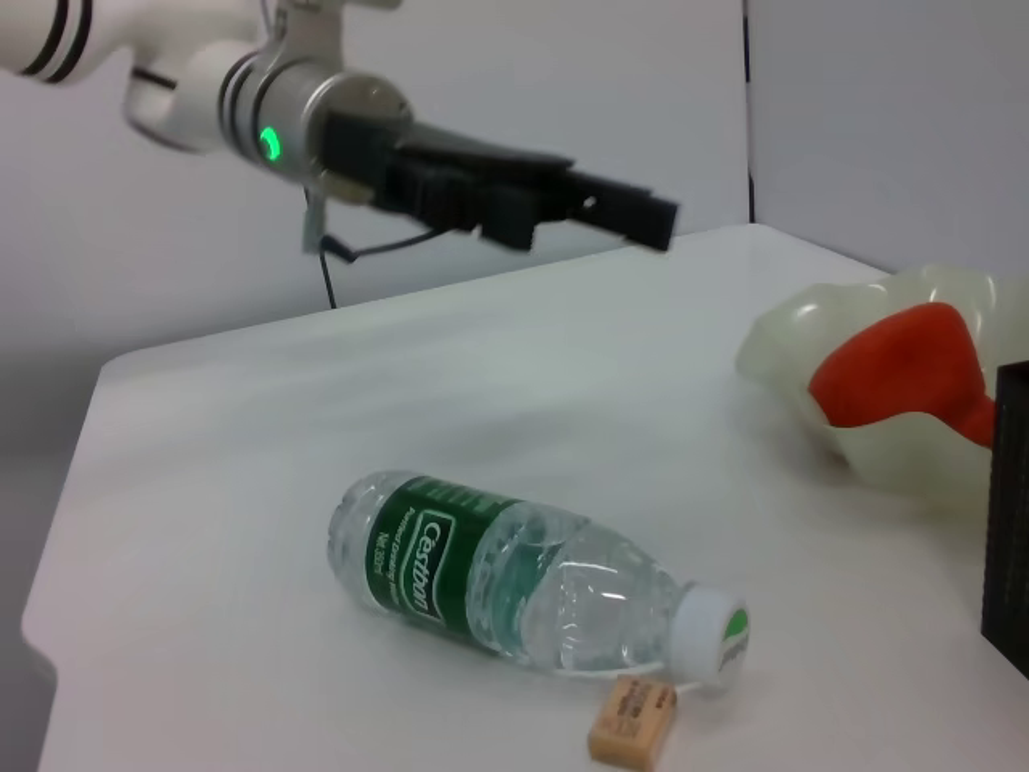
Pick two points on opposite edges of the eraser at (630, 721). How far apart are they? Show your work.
Physical span ≈ 2.4 cm
Edges: (602, 710), (666, 736)
Apparent span = √((666 - 602)² + (736 - 710)²) = 69 px
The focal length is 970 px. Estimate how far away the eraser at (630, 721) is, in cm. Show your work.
Depth = focal length · physical span / apparent span = 970 · 2.4 / 69 = 33.7 cm
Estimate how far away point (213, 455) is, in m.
0.607
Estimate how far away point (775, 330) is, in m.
0.552
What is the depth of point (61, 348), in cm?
82.8
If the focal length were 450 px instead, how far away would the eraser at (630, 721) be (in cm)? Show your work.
Depth = focal length · physical span / apparent span = 450 · 2.4 / 69 = 15.7 cm
